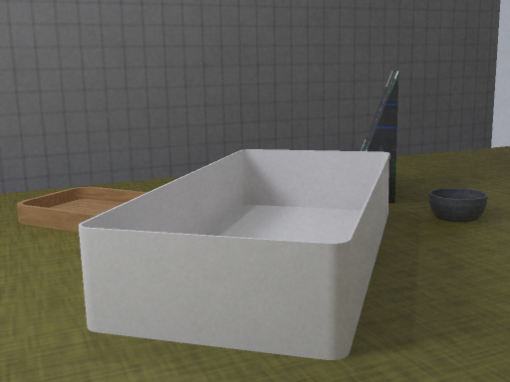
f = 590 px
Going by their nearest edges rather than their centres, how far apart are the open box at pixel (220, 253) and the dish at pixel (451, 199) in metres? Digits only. 0.04
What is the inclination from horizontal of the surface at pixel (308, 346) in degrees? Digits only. 90
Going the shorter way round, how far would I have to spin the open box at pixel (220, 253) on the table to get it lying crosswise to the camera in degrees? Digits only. 74
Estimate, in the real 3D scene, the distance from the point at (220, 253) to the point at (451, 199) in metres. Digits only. 0.32
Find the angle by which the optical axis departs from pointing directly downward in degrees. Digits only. 78
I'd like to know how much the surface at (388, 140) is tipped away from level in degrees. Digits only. 90
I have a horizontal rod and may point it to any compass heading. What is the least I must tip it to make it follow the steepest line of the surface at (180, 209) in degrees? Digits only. 90
